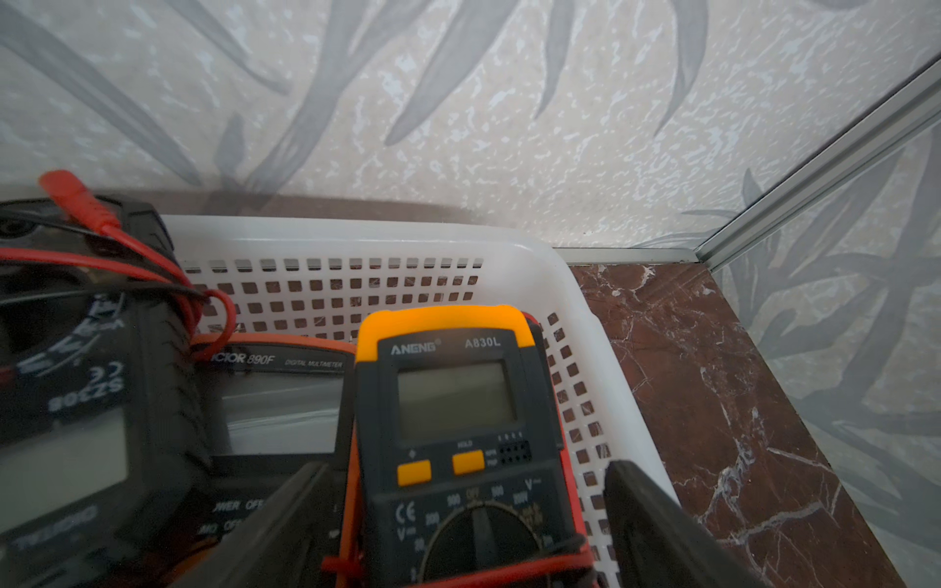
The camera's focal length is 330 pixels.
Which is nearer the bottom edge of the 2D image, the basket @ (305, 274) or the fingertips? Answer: the fingertips
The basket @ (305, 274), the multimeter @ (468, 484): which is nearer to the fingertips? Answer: the multimeter
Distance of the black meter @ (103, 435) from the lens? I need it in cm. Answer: about 8.0 cm
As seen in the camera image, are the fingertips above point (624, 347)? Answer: no
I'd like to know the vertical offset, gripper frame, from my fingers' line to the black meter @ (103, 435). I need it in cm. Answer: 2.3 cm up
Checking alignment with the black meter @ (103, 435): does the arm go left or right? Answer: left
